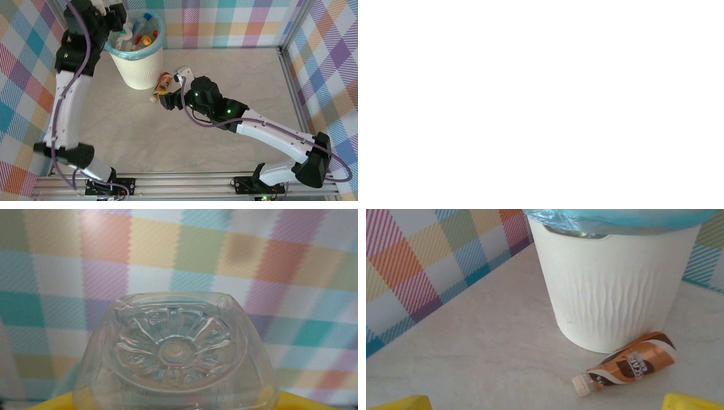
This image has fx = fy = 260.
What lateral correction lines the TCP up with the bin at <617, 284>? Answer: Right 9.6 cm
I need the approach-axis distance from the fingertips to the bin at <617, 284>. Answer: Roughly 25.1 cm
